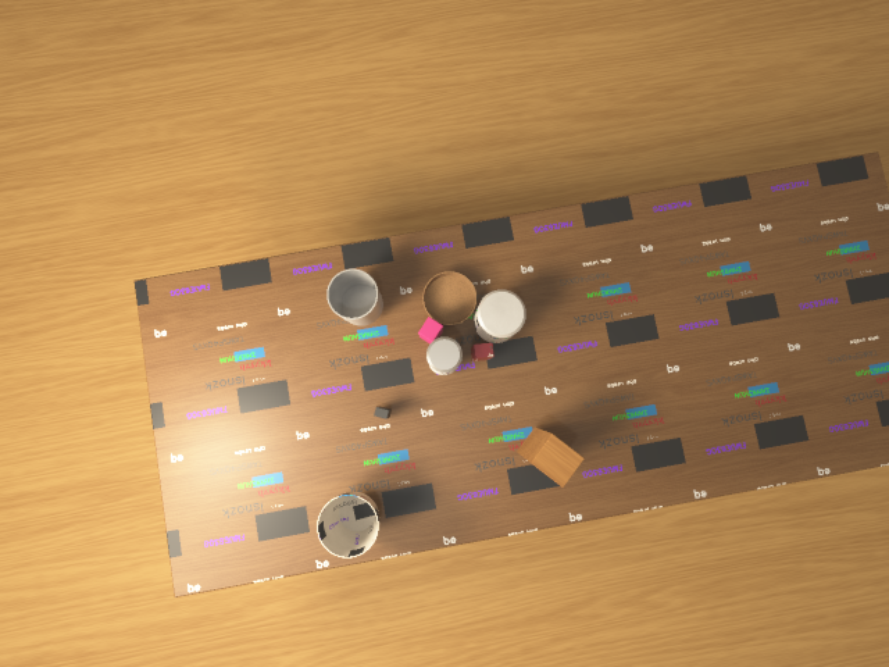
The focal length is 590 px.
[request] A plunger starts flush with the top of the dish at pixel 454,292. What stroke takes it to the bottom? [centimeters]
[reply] 2.3
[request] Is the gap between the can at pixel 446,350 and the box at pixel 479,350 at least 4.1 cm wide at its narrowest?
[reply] No
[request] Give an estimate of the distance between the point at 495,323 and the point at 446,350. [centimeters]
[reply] 8.9
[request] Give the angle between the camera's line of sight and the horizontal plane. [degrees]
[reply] 84
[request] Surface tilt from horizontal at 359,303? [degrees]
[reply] 0
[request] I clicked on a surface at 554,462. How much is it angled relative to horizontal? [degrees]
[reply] 0
